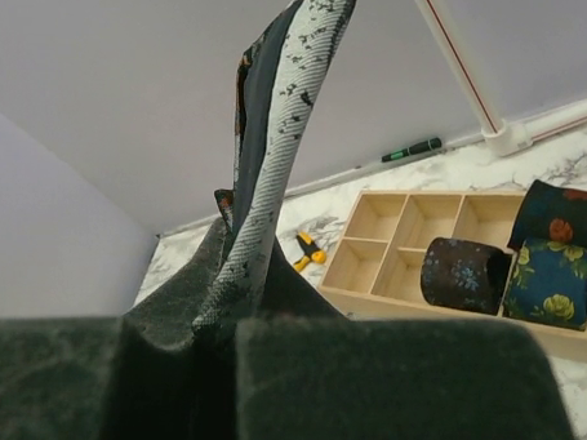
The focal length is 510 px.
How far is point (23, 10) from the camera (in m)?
0.745
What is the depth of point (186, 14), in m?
0.701
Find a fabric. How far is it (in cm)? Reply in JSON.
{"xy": [552, 278], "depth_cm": 43.9}
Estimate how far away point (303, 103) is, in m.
0.083
